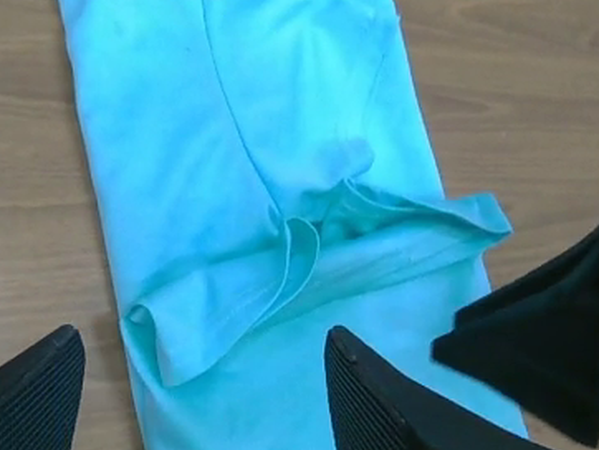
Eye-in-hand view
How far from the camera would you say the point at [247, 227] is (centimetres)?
34.6 cm
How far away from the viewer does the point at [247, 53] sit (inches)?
14.8 in
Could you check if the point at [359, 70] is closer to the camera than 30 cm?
No
